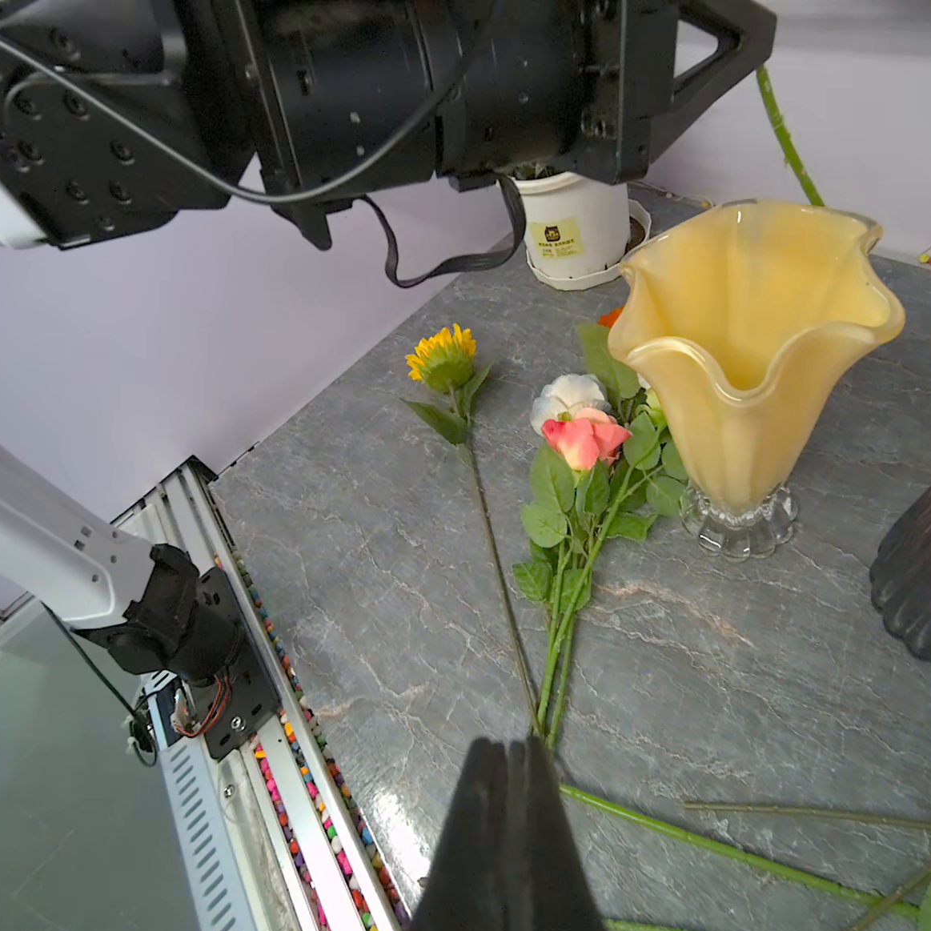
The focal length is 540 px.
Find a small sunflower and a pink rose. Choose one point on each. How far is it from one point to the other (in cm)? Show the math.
Small sunflower: at (443, 355), depth ≈ 61.5 cm
Pink rose: at (587, 438), depth ≈ 47.4 cm
Gap across the image ≈ 17.0 cm
Depth gap = 61.5 − 47.4 = 14.1 cm
Distance = √(gap across the image² + depth gap²) = √(17.0² + 14.1²) = 22.1 cm
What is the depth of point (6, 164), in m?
0.15
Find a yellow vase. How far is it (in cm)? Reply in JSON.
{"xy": [758, 308], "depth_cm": 31.9}
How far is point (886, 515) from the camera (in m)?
0.42
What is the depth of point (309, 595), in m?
0.56
